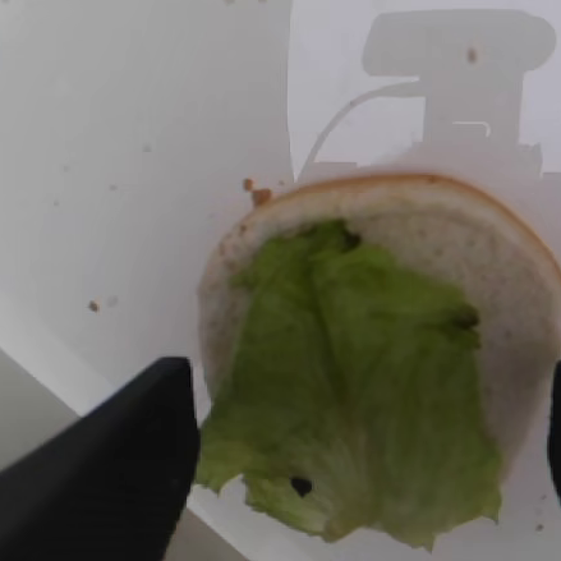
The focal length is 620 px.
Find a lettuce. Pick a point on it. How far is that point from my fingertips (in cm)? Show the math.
Where the fingertips would meet: at (373, 407), depth ~ 11.9 cm
Lettuce: at (346, 417), depth ~ 13.9 cm
Forward = object depth - fingertip depth = 13.9 - 11.9 = 2.0 cm
Right of the fingertips ~ -0.6 cm
Down from the fingertips ~ 0.8 cm
Distance = sqrt(forward**2 + right**2 + down**2) = sqrt(2.0**2 + (-0.6)**2 + 0.8**2) = 2.2 cm
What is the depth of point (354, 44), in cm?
13.8
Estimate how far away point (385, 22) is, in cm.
13.6
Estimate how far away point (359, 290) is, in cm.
12.6
